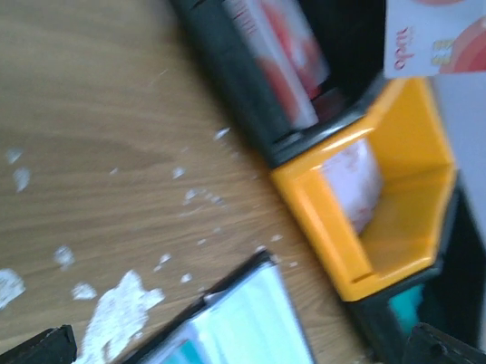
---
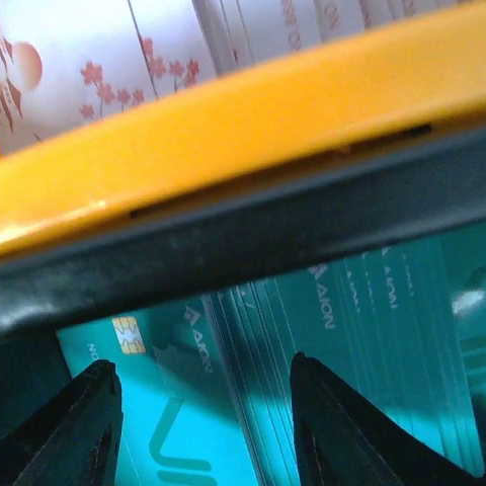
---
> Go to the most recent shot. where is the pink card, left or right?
left
